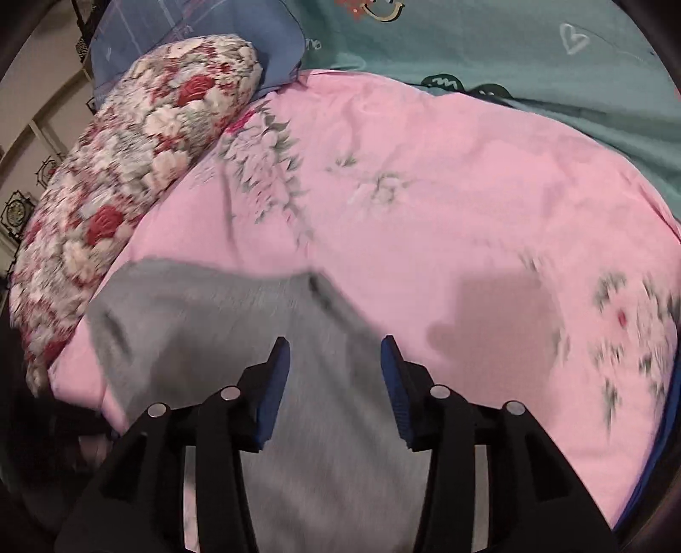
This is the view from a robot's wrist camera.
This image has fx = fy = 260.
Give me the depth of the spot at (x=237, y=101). The depth is 377 millimetres.
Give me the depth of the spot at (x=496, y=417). The depth is 67 millimetres.
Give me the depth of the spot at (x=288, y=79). The depth is 366 millimetres.
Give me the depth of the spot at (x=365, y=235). The depth is 251 millimetres.
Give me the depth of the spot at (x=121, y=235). The depth is 324 millimetres.
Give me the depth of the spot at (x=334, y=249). The depth is 252 millimetres.
